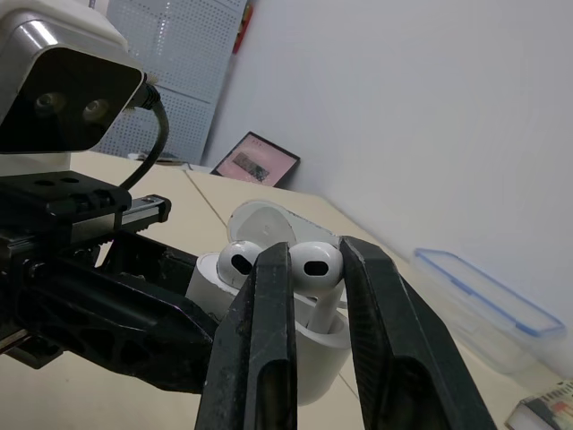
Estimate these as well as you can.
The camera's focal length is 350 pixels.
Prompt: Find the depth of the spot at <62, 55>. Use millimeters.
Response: Depth: 89 mm.

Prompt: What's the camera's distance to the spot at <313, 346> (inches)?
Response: I'd estimate 3.9 in.

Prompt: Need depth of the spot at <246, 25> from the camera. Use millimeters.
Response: 1348 mm from the camera.

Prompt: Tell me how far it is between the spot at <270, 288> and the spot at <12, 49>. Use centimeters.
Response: Roughly 8.6 cm in a straight line.

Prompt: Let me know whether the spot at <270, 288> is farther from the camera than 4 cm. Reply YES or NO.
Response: YES.

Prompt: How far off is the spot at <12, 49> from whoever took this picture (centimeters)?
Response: Approximately 8.5 cm.

